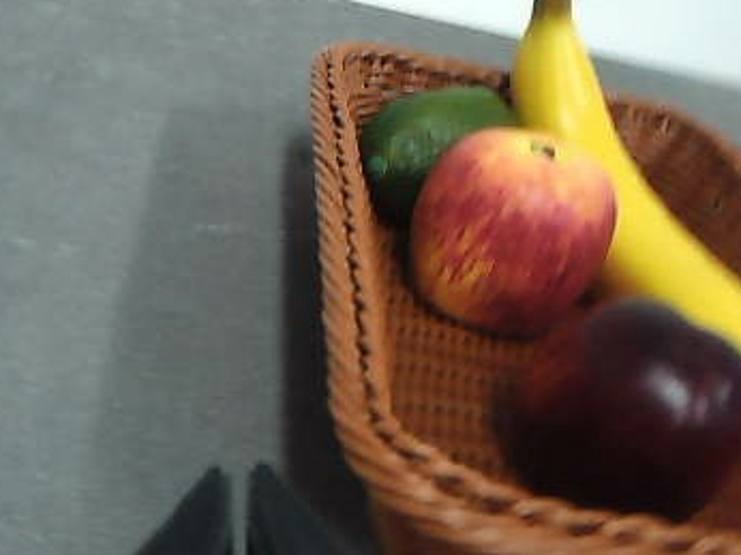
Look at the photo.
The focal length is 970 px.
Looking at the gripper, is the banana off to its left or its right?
right
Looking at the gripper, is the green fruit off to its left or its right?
right
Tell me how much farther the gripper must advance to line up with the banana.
24 centimetres
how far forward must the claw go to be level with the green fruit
28 centimetres
